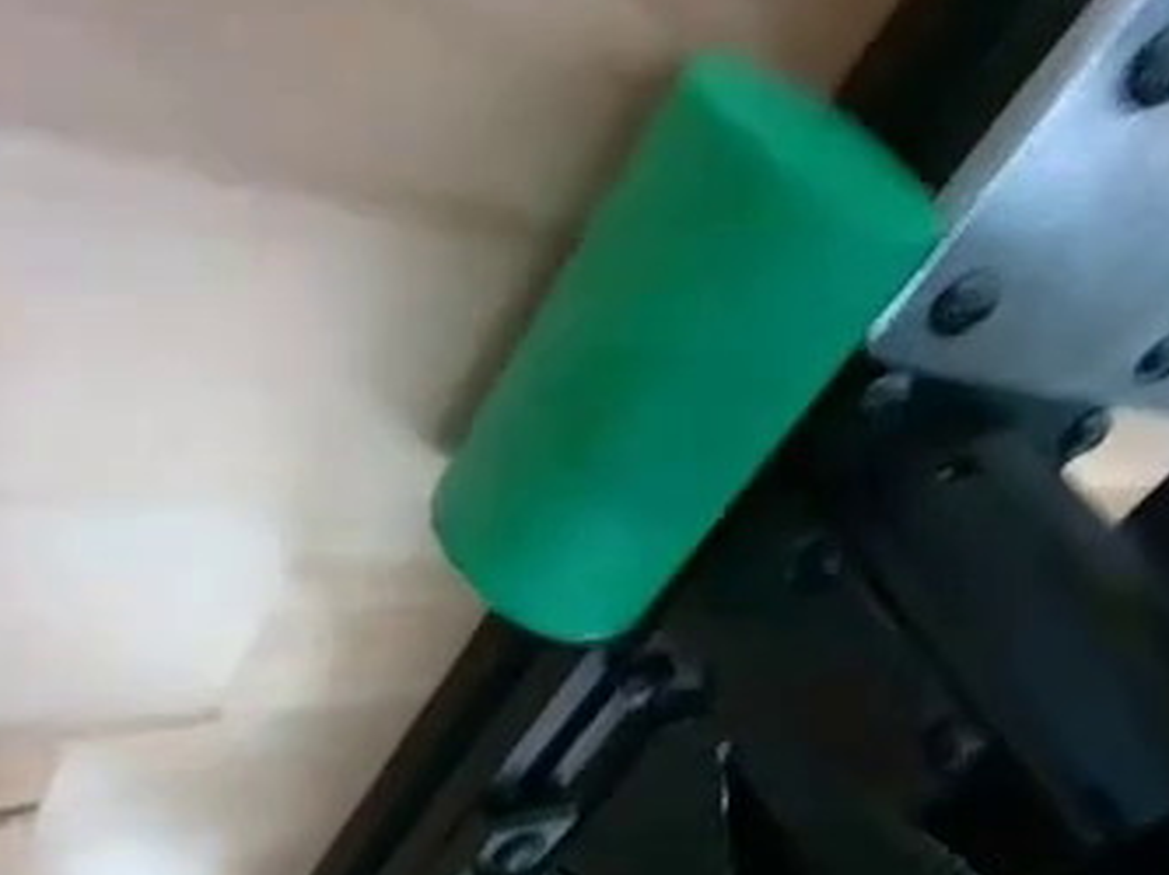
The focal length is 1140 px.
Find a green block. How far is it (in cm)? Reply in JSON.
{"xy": [761, 232], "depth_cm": 11.1}
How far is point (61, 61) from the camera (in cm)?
9.2
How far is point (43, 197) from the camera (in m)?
0.10
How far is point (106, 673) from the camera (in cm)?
15.3
